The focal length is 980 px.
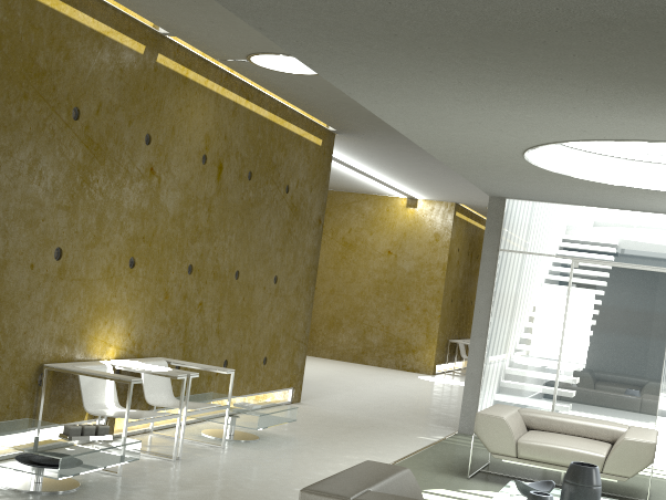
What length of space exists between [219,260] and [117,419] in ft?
6.57

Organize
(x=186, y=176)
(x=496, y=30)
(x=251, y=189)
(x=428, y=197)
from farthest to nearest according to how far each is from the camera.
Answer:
(x=428, y=197)
(x=251, y=189)
(x=186, y=176)
(x=496, y=30)

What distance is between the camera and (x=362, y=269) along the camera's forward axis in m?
19.0

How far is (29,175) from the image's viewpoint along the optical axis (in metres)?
6.62

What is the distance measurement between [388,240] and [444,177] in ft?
13.5

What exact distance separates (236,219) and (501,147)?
3114 millimetres

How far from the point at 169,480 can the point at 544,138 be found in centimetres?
354

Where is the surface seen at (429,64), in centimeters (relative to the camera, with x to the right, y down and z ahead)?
(51, -97, 518)

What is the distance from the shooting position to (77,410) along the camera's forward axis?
293 inches

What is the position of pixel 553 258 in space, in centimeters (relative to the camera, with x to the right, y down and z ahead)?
(244, 9, 1081)

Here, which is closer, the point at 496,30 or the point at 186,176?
the point at 496,30

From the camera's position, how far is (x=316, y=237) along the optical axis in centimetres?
1182

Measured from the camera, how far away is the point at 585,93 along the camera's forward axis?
5347 mm

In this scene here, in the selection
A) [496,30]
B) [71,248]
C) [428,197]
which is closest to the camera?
[496,30]

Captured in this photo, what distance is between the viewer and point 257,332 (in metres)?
10.5

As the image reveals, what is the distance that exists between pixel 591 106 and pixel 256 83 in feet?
14.8

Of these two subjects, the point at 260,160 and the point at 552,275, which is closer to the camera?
the point at 260,160

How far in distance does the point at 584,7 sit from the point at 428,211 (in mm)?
14834

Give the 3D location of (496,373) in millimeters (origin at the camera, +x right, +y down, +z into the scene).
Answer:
(1832, 1384, 10917)

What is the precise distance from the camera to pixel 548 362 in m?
10.7

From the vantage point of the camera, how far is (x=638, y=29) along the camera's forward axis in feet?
13.3

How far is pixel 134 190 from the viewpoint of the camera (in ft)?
25.8

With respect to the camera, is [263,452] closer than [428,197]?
Yes
